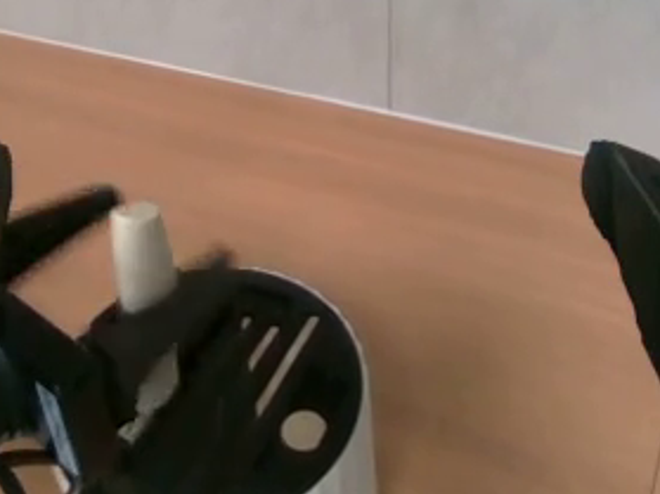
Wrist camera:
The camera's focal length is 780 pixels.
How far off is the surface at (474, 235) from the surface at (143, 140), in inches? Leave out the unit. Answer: 14.9
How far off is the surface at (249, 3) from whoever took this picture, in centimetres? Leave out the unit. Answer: 82.5
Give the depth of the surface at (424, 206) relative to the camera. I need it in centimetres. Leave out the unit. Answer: 74.6
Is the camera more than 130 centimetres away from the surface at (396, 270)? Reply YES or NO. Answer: NO.
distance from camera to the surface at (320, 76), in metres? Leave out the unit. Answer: 0.848
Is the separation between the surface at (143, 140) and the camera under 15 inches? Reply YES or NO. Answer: NO.
